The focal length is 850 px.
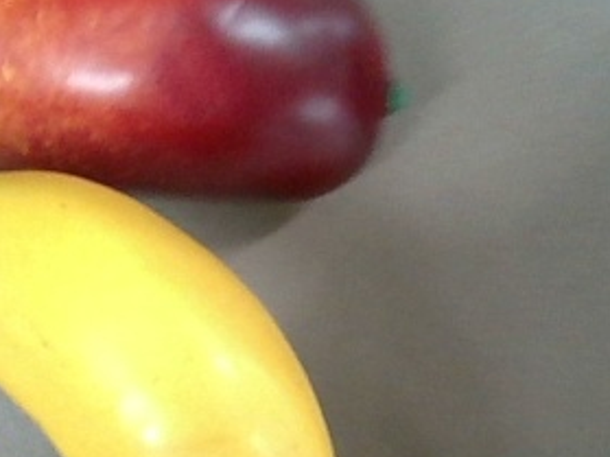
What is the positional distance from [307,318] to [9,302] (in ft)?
0.369

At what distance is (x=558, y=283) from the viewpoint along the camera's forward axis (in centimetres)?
23.0

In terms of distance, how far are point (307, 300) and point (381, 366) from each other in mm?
27

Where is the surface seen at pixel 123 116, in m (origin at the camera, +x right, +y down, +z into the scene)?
(-0.035, -0.021, 0.171)

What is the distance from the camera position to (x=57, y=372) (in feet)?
0.403

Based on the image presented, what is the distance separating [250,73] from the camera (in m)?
0.172

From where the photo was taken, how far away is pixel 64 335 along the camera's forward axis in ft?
0.402

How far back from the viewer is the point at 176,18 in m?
0.167

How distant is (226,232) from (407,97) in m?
0.059

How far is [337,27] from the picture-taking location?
18.0 cm

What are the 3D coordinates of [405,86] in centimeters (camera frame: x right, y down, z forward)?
(2.6, -3.6, 22.6)

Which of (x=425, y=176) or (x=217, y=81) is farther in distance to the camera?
(x=425, y=176)

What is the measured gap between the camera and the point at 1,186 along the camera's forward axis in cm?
13.5

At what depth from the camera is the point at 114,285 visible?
0.124 m

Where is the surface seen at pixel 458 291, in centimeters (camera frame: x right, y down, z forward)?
(4.1, 1.7, 22.9)

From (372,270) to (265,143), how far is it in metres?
0.063

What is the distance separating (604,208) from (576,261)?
0.052ft

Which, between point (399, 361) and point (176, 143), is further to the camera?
point (399, 361)

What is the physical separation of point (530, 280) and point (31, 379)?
5.75 inches

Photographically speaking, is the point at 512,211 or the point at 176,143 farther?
the point at 512,211

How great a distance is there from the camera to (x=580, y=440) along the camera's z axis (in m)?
0.232
